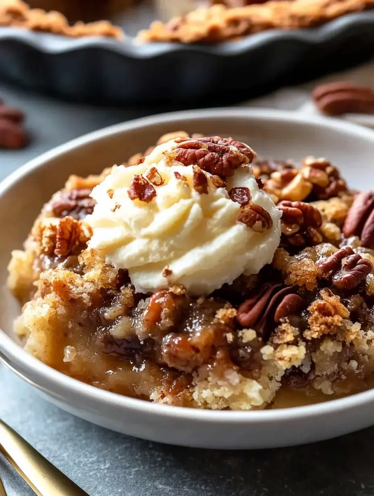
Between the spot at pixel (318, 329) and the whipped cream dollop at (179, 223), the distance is 2.1 inches.
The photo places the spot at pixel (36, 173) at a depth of 13.8 inches.
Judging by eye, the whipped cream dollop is 10.5 inches from the camera.
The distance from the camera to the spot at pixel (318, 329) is 10.3 inches.
